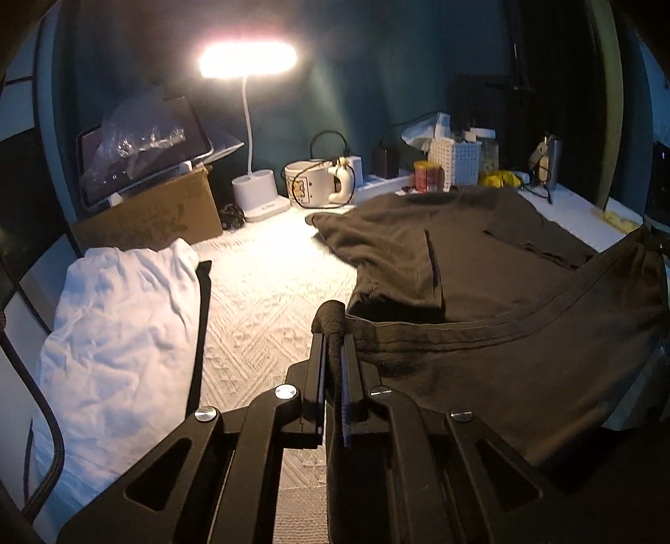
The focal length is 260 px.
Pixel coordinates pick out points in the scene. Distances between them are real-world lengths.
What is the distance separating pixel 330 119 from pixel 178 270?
1.281ft

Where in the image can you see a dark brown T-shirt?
(494, 260)

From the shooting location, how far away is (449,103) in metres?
0.436

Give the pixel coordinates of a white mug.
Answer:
[312, 184]

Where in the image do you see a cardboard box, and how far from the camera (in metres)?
(154, 218), 0.340 metres

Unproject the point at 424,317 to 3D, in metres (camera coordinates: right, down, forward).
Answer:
(0.089, 0.039, 0.241)

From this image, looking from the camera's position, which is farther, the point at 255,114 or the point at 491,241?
the point at 255,114

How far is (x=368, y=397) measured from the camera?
75 mm

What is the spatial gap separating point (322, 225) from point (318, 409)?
297mm

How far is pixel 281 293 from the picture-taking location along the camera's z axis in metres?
0.296

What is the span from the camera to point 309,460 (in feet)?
0.490

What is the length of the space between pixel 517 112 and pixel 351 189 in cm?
65.4

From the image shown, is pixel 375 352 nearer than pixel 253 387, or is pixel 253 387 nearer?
pixel 375 352

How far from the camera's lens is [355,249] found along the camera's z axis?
12.87 inches

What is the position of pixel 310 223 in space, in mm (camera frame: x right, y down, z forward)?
(-34, -79, 371)

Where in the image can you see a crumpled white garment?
(112,334)

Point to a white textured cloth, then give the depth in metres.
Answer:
(268, 288), 0.305 metres

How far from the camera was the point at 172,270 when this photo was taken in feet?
0.991

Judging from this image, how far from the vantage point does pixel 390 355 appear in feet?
0.529

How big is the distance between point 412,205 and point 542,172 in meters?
0.462

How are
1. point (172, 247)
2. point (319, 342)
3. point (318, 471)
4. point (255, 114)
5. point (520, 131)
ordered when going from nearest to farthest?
point (319, 342)
point (318, 471)
point (172, 247)
point (255, 114)
point (520, 131)

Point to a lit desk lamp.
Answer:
(248, 67)

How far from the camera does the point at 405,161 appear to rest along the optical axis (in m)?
0.540
